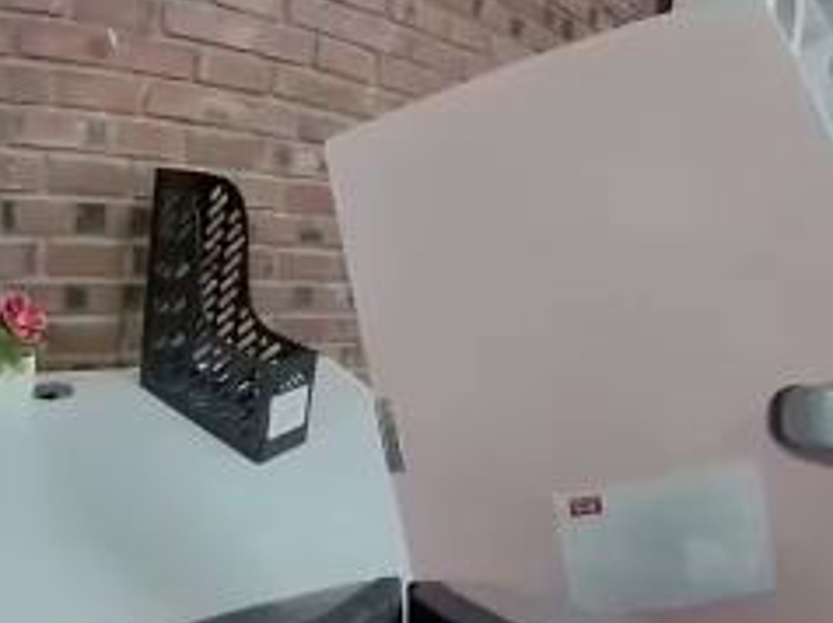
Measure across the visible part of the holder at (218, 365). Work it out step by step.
Physical size ≈ 31.9 cm
Edge pixels: (222, 440), (239, 192)
Size in the image = sqrt((239 - 222)^2 + (440 - 192)^2) = 249 px
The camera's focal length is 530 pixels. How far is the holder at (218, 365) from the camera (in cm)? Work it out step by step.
Distance from the camera = focal length * physical size / size in the image = 530 * 31.9 / 249 = 67.9 cm
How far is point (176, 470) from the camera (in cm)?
56.6
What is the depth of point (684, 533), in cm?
20.0
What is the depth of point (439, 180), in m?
0.247
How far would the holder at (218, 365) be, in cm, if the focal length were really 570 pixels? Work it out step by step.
Distance from the camera = focal length * physical size / size in the image = 570 * 31.9 / 249 = 73.0 cm
